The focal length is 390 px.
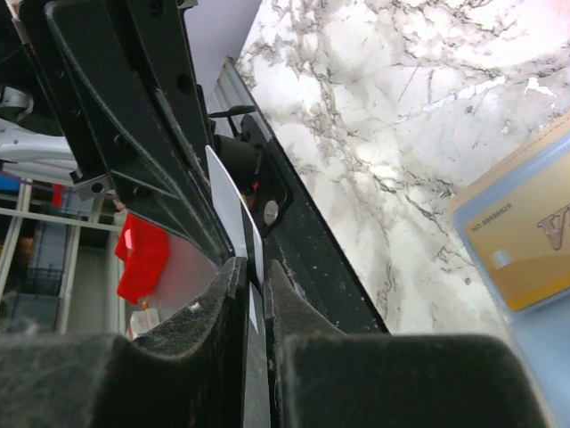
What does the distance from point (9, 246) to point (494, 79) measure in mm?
2887

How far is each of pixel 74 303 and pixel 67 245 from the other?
0.39m

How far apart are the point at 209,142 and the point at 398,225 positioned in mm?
164

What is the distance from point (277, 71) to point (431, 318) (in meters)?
0.37

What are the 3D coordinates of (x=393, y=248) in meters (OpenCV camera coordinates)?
(0.080, 0.026, 0.290)

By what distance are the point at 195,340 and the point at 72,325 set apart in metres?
2.74

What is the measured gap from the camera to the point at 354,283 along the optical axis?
0.32 meters

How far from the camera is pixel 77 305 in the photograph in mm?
2443

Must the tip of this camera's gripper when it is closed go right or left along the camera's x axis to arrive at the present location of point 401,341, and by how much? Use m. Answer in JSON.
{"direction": "right", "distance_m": 0.021}

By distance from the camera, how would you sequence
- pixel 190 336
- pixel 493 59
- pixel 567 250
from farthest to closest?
pixel 493 59, pixel 567 250, pixel 190 336

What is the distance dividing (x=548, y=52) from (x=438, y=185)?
0.311 ft

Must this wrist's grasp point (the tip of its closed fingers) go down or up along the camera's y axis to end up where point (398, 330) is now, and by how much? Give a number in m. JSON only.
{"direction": "down", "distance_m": 0.062}

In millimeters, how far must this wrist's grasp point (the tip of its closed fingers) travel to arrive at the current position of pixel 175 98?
80

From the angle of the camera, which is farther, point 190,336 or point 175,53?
point 175,53

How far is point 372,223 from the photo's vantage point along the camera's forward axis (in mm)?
312

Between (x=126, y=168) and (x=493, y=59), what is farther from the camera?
(x=493, y=59)

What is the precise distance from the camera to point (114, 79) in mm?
154

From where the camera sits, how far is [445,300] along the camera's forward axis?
0.805 ft

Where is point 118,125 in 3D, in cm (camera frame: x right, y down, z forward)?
(-6.9, -3.7, 15.6)

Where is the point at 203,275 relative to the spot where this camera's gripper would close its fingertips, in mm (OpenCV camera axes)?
(-119, 79, 460)

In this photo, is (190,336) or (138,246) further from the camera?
(138,246)

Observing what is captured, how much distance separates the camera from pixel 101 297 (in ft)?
8.29

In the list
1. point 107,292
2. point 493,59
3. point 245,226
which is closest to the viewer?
point 245,226

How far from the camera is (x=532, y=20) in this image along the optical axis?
0.23 m

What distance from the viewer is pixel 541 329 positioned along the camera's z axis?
7.45 inches

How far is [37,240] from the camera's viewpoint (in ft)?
8.15

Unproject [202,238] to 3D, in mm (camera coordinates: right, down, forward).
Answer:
(-37, 11, 170)
